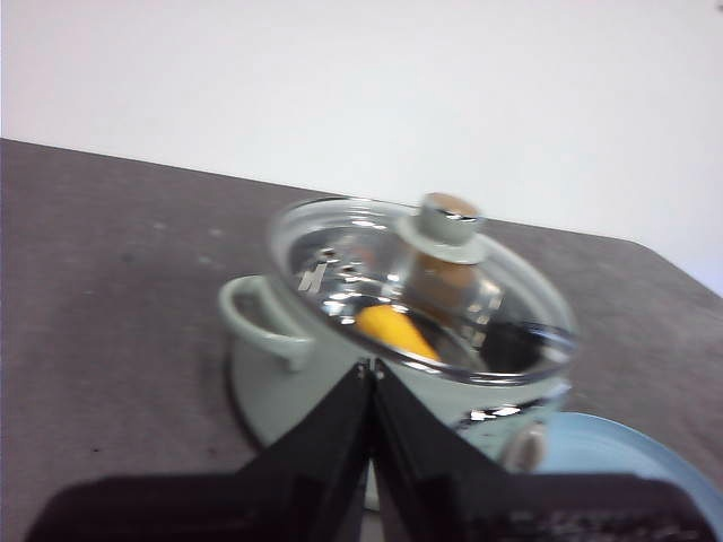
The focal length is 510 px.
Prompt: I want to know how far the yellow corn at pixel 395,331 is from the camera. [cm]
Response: 39.9

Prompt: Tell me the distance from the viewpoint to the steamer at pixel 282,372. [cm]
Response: 31.5

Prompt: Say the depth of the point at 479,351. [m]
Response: 0.461

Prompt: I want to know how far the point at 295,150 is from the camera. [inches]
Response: 32.5

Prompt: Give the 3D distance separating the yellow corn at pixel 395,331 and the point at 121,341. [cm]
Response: 22.3

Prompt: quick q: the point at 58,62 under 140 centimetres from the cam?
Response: yes

